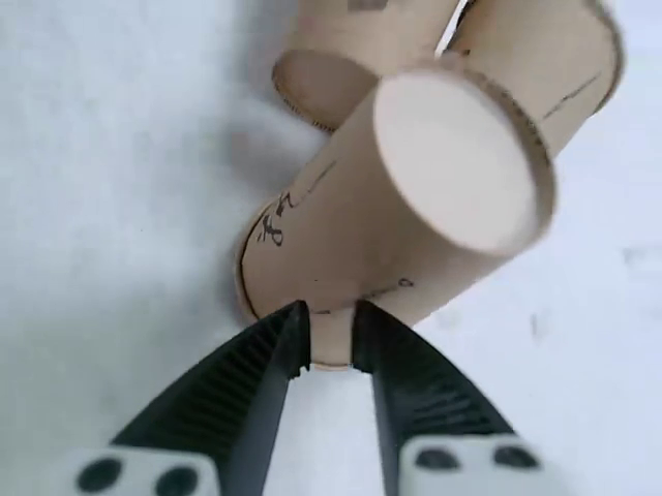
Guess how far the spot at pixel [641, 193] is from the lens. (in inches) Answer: approx. 10.2in
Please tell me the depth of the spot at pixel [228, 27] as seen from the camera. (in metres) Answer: approx. 0.200m
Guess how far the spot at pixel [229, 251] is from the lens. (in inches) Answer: approx. 6.9in
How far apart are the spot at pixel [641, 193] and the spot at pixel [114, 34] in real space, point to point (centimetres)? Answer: approx. 27.1cm
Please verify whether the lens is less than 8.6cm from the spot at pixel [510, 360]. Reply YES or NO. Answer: NO
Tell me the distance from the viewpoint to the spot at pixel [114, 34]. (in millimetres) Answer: approx. 182mm
